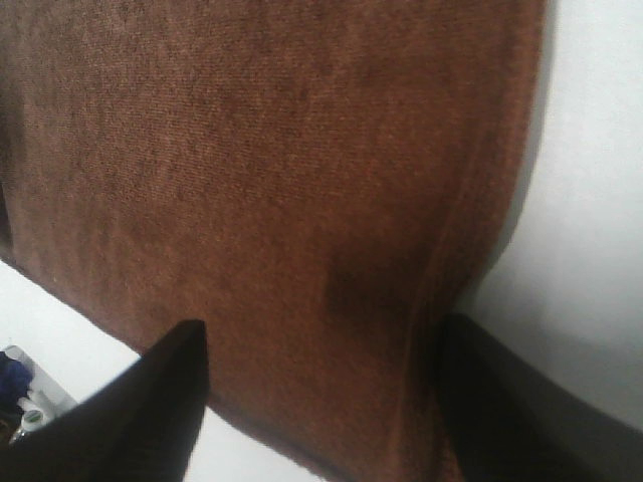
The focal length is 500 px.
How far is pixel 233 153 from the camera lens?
5.69 inches

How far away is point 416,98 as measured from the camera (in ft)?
0.363

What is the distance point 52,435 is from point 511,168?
0.302ft

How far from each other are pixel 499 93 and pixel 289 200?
0.195 ft

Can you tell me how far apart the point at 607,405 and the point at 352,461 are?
66mm

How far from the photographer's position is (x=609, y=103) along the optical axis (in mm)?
92

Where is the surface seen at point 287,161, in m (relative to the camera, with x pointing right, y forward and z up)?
(-0.009, 0.133, 0.017)

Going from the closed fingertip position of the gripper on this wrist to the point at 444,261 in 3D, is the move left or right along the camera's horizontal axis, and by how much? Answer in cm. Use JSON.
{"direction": "right", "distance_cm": 2.7}

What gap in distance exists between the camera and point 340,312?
13.1cm

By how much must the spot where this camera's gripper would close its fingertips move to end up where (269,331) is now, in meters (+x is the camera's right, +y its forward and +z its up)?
(-0.015, 0.026, 0.000)

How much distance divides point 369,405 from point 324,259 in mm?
39

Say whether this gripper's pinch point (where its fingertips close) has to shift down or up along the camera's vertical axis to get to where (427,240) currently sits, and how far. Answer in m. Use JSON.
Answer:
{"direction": "up", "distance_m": 0.028}

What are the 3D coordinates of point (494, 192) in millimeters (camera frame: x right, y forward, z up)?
(36, 104, 7)

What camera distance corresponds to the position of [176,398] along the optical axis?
0.095m

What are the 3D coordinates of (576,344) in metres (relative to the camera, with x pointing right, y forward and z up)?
(0.052, 0.104, -0.025)

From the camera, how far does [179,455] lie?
0.319 ft

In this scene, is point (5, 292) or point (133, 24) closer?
point (133, 24)

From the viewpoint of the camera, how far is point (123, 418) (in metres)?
0.077

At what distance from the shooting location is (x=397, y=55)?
0.112 m

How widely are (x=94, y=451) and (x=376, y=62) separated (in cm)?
9.3

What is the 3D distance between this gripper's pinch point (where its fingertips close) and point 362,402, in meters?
0.022

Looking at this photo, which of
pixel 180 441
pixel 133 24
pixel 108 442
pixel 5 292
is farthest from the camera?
pixel 5 292

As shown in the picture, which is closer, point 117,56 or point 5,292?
point 117,56

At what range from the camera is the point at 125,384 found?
0.087m

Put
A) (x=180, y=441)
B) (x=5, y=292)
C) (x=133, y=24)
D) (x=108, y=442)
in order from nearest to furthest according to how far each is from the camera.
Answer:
1. (x=108, y=442)
2. (x=180, y=441)
3. (x=133, y=24)
4. (x=5, y=292)

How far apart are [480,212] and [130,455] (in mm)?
78
